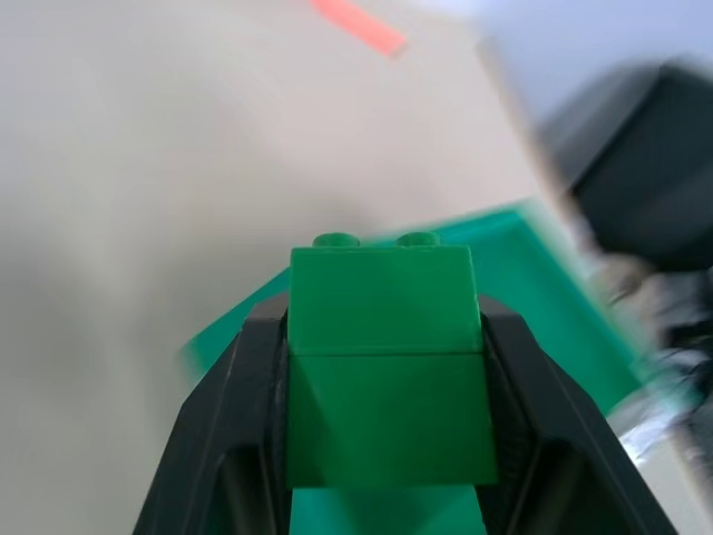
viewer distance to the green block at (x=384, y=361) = 7.1 centimetres
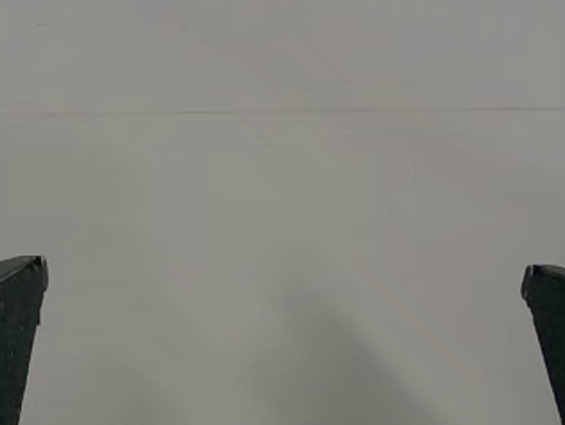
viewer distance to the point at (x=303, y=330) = 16.8 centimetres
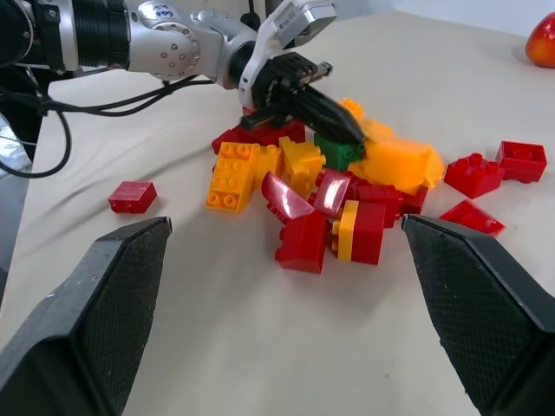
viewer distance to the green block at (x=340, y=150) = 28.1 centimetres
